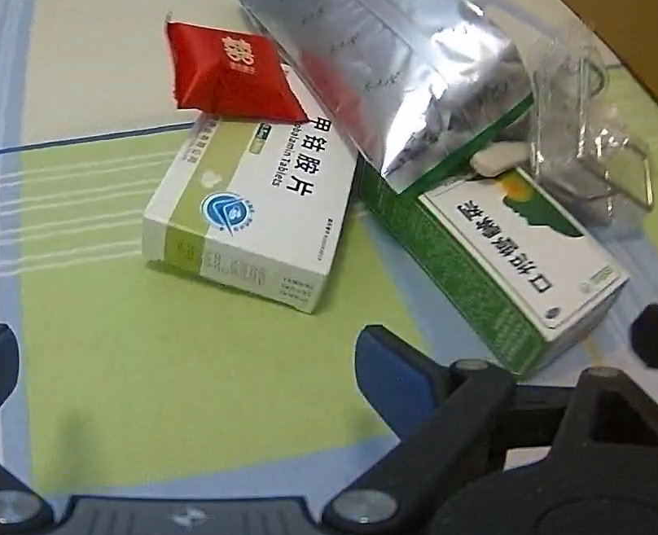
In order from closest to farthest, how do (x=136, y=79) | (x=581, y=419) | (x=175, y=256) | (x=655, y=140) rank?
(x=581, y=419) < (x=175, y=256) < (x=136, y=79) < (x=655, y=140)

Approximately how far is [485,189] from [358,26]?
8.8cm

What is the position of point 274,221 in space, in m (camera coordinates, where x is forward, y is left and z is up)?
(0.219, 0.020, 0.017)

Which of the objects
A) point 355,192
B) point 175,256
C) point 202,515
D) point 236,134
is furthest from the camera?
point 355,192

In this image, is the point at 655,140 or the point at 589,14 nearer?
the point at 655,140

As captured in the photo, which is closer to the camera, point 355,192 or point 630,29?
point 355,192

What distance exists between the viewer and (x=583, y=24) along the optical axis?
39.9cm

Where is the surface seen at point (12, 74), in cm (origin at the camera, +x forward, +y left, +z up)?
(28.7, 17.1, 10.4)

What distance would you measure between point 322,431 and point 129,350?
7.4 centimetres

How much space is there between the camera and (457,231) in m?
0.223

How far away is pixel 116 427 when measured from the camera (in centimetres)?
18.9

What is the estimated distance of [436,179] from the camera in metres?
0.234

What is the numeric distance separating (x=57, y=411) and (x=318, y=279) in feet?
0.329

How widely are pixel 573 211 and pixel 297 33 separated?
0.155 metres

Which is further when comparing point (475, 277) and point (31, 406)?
point (475, 277)

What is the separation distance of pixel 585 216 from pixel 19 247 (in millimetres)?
256

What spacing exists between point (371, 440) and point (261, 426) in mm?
37

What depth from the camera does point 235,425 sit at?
0.644 feet

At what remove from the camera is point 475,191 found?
0.773 ft

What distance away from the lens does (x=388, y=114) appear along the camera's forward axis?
0.765 feet

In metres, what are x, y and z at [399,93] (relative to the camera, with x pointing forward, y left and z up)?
(0.234, -0.030, 0.068)

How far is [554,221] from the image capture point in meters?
0.232

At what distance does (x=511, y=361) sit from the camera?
21.8 cm
